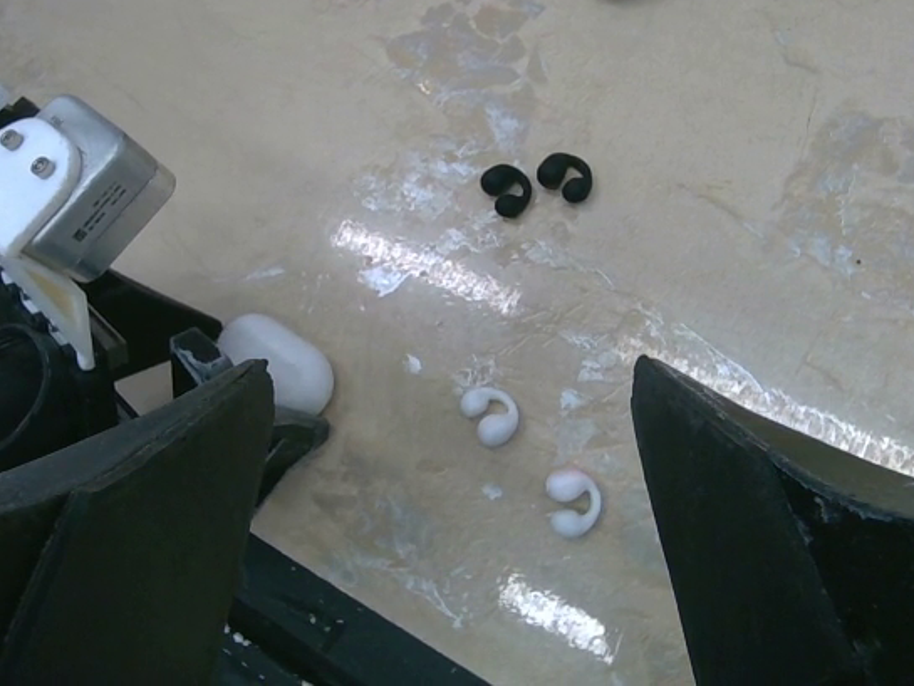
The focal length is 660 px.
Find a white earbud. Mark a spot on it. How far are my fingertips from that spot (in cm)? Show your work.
Where the fingertips would meet: pixel (449, 373), depth ≈ 14.9 cm
White earbud: pixel (497, 430), depth ≈ 28.8 cm
Ahead = object depth − fingertip depth = 28.8 − 14.9 = 13.9 cm
Right of the fingertips ≈ 1.9 cm
Down from the fingertips ≈ 4.2 cm
Straight-line distance = √(ahead² + right² + down²) = √(13.9² + 1.9² + 4.2²) = 14.6 cm
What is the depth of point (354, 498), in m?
0.31
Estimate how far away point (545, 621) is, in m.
0.28
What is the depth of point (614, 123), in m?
0.33
